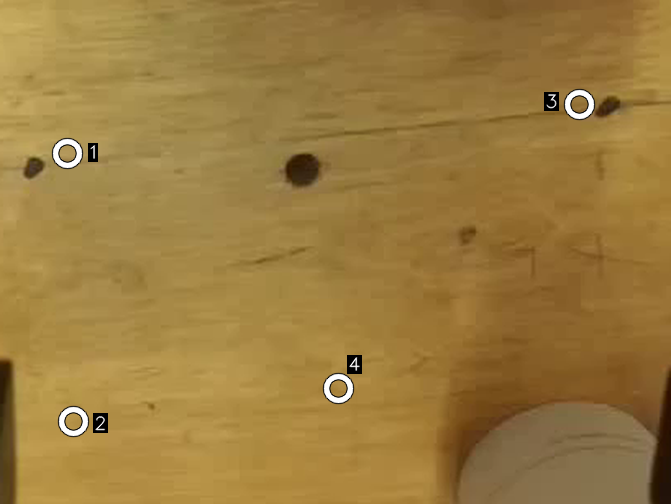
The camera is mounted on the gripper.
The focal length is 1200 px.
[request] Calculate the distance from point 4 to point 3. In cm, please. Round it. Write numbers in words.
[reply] ten centimetres
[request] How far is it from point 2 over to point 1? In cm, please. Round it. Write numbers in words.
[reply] nine centimetres
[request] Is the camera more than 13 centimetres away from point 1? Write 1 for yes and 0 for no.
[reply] 1
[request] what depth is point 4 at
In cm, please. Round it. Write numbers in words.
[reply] thirty-five centimetres
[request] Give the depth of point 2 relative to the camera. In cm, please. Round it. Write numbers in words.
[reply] thirty-four centimetres
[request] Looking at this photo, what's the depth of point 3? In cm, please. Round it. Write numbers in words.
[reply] thirty-two centimetres
